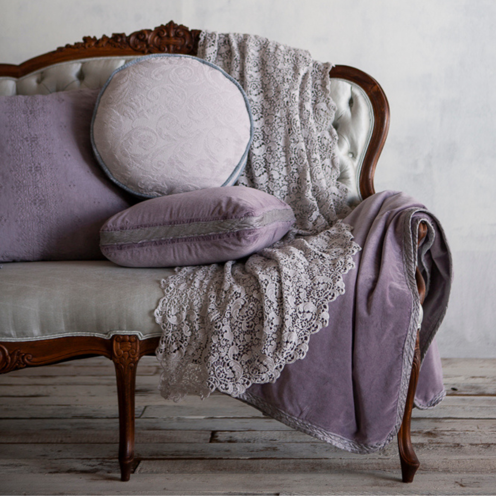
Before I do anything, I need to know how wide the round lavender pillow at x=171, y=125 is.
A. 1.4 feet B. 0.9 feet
A
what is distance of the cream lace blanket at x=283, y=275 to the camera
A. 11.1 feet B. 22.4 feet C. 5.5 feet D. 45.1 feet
C
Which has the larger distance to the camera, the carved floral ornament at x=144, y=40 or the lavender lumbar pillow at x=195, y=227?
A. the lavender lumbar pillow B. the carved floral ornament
B
